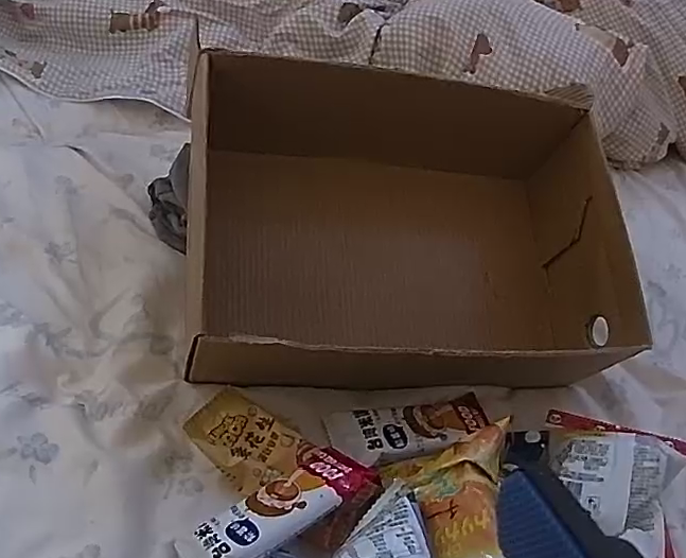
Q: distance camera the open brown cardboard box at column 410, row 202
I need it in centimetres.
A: 49.4 cm
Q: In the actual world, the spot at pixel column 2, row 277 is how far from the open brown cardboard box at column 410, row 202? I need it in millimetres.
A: 305 mm
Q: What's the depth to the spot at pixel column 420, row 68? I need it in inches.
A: 26.1 in
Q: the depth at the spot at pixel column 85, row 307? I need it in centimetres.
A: 41.5 cm
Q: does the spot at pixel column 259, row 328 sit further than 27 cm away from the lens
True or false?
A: true
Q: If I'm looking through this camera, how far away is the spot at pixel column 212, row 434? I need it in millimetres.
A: 334 mm
